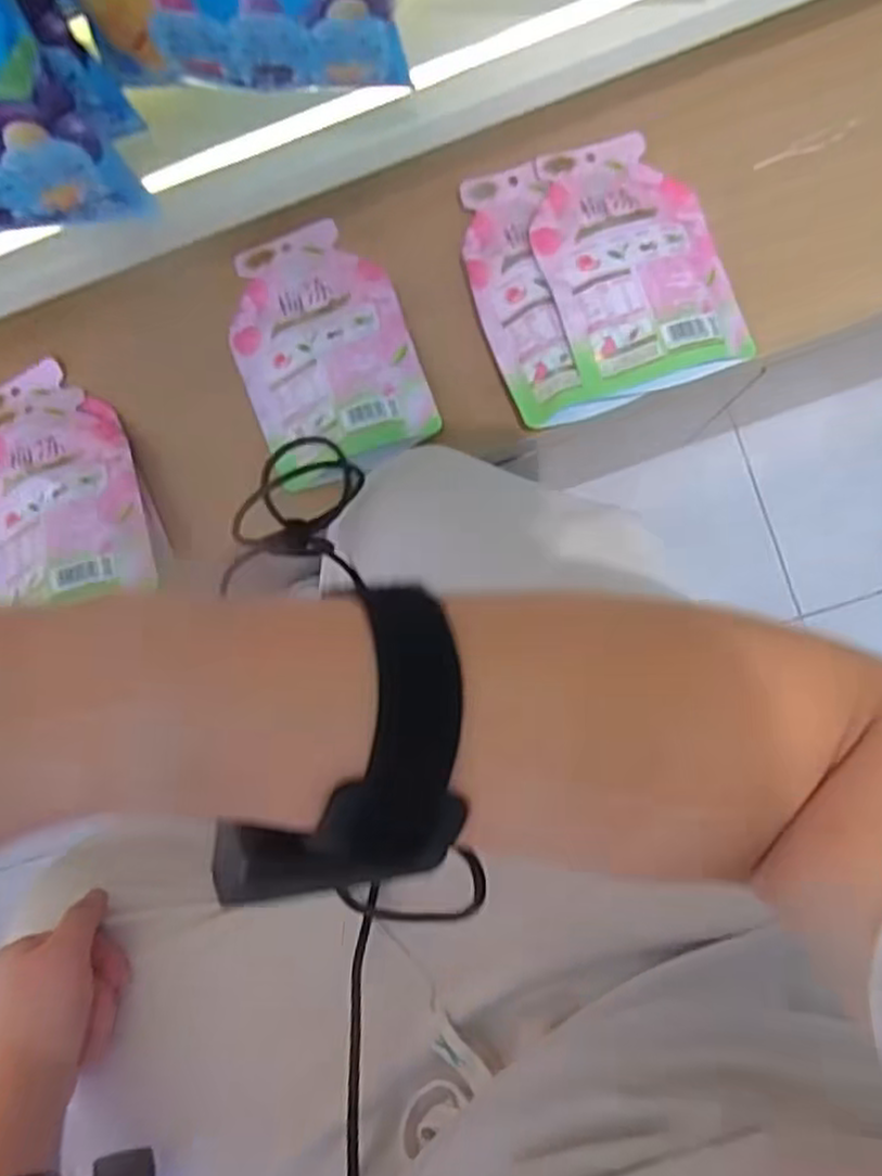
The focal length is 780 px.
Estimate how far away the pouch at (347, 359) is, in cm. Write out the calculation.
Edge pixels: (280, 237), (368, 467)
Actual size ~ 18.3 cm
Size in pixels = sqrt((368 - 280)**2 + (467 - 237)**2) = 246 px
Depth = focal length * actual size / size in pixels = 780 * 18.3 / 246 = 58.0 cm
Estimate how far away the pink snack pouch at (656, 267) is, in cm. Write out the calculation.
Edge pixels: (588, 165), (673, 386)
Actual size ~ 17.0 cm
Size in pixels = sqrt((673 - 588)**2 + (386 - 165)**2) = 237 px
Depth = focal length * actual size / size in pixels = 780 * 17.0 / 237 = 55.9 cm
